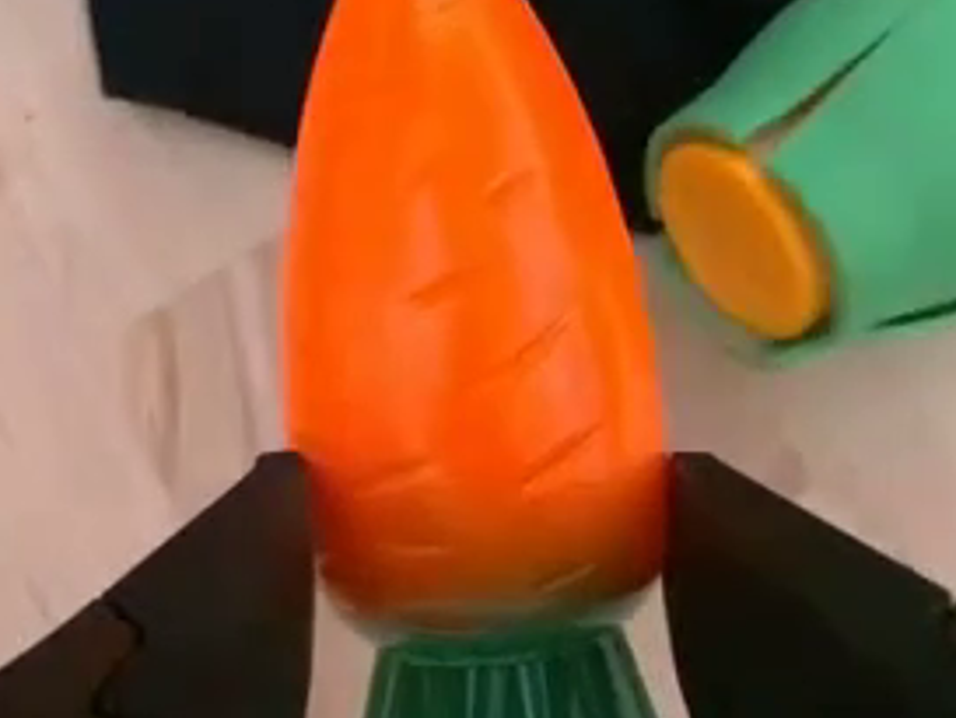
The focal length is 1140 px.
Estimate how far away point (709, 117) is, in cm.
13.5
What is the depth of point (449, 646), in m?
0.10
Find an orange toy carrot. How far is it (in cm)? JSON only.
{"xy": [467, 327], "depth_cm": 9.9}
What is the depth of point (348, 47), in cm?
10.9
